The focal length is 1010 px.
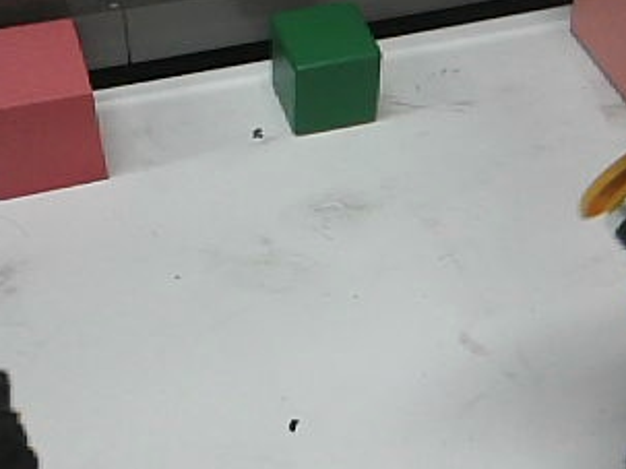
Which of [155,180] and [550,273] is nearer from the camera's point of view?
[550,273]

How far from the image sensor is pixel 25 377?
449 mm

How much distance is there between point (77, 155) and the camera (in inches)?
20.11

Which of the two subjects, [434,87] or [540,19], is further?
[540,19]

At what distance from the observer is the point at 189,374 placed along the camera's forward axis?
451 mm

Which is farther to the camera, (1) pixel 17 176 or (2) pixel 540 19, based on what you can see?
(2) pixel 540 19

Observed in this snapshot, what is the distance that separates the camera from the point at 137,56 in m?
0.576

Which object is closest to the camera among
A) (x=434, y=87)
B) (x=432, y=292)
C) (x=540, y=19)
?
(x=432, y=292)

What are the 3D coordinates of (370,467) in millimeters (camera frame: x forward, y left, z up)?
(422, -24, -97)

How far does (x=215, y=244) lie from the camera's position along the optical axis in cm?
50.3

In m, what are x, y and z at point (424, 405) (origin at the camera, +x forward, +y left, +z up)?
(0.443, -0.049, -0.075)

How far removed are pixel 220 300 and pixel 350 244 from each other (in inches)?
2.84

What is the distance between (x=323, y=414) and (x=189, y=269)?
0.336 ft

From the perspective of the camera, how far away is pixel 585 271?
496 mm

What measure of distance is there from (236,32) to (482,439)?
0.277 metres

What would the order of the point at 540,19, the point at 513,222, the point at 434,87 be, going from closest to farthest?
the point at 513,222
the point at 434,87
the point at 540,19

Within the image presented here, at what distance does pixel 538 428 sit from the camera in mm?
437

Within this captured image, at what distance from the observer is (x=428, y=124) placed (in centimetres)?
56.3

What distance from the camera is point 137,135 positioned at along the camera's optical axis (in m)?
0.553

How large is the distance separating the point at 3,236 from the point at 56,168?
4.3 cm

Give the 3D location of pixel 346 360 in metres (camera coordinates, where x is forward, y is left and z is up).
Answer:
(0.458, -0.015, -0.057)

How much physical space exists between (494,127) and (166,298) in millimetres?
211

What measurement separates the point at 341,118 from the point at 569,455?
222mm
